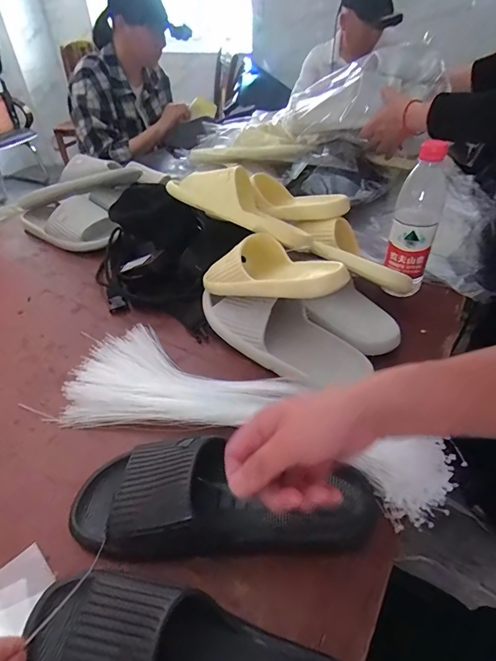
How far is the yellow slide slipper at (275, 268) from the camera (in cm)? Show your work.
Edge pixels: (205, 274), (350, 279)
Real size parallel to the image plane ≈ 19.4 cm
Size in pixels = √((350 − 205)² + (279 − 274)²) = 145 px
Focal length ≈ 390 px
Distance = focal length × real size / size in pixels = 390 × 19.4 / 145 = 52.2 cm
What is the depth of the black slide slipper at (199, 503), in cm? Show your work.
Edge pixels: (69, 512), (377, 499)
Real size parallel to the image plane ≈ 27.7 cm
Size in pixels = √((377 − 69)² + (512 − 499)²) = 308 px
Distance = focal length × real size / size in pixels = 390 × 27.7 / 308 = 35.1 cm
